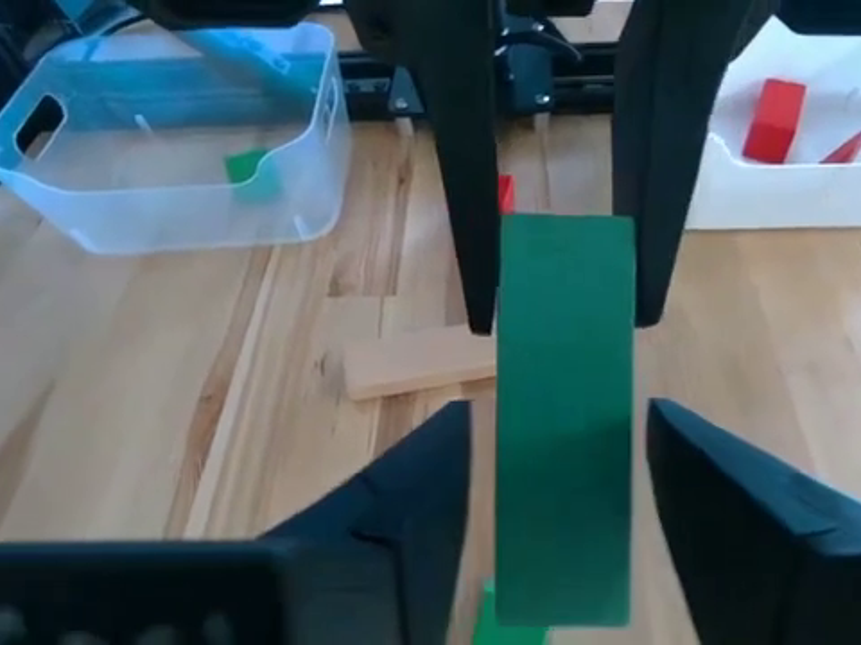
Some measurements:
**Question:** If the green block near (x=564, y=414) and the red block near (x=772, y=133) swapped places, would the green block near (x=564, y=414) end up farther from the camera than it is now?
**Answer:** yes

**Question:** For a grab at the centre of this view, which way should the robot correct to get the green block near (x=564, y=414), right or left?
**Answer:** right

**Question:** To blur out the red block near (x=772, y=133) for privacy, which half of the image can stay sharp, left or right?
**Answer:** left

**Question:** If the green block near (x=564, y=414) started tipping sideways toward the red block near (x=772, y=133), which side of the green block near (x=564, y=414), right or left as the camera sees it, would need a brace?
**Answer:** right

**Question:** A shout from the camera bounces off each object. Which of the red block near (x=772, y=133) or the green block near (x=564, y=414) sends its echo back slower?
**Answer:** the red block

